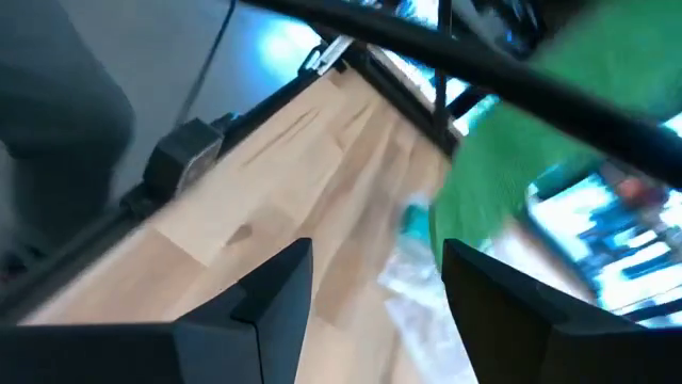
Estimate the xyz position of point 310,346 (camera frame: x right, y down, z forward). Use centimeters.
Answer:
(-2.8, 11.9, 26.8)

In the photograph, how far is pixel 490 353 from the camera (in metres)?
0.077

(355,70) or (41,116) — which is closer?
(41,116)

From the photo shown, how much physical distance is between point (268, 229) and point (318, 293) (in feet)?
0.234

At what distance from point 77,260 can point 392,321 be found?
26.0cm

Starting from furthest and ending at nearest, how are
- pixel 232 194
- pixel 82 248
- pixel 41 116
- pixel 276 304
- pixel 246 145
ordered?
pixel 41 116
pixel 246 145
pixel 232 194
pixel 82 248
pixel 276 304

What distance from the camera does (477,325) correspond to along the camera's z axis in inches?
3.24

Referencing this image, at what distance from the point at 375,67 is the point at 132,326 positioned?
64.2cm

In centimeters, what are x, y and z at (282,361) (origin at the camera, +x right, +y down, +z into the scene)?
(-1.4, 3.7, 7.5)

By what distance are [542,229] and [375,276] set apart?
1.780ft

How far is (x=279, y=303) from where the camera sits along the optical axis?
0.233 ft

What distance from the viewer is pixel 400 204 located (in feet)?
1.516

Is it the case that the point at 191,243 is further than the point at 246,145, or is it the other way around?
the point at 246,145

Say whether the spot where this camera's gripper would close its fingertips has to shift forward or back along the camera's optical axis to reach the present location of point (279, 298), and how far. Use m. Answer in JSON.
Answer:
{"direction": "back", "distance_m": 0.039}

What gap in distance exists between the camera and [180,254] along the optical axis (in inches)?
9.62

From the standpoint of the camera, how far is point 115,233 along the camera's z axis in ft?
0.738

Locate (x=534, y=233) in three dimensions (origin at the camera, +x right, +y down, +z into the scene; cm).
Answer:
(39.1, 8.3, 71.5)

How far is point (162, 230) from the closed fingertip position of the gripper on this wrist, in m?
0.198

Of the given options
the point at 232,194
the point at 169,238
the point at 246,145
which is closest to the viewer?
the point at 169,238

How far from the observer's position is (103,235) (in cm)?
21.9

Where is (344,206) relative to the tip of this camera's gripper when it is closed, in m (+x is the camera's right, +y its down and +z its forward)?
(-0.013, -0.004, 0.279)

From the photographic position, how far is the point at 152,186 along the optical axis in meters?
0.244

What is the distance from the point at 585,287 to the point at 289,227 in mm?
720

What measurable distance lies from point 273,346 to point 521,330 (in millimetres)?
48

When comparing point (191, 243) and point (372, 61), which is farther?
point (372, 61)

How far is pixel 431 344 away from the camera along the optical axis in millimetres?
350

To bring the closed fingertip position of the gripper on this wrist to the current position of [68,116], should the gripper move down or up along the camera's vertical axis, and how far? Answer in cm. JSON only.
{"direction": "up", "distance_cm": 11.7}
